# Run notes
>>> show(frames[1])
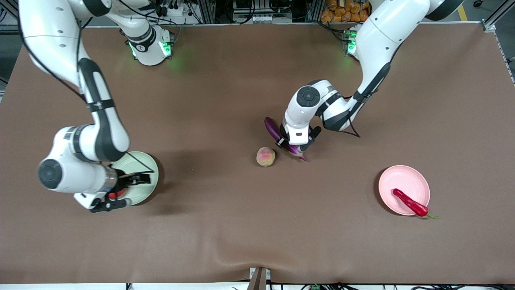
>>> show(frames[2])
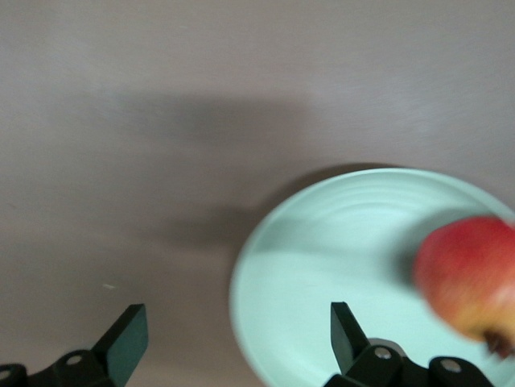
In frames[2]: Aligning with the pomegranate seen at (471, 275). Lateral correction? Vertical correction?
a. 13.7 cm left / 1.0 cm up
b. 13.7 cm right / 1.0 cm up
b

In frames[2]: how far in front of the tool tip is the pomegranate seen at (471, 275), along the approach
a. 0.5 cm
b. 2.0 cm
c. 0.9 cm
b

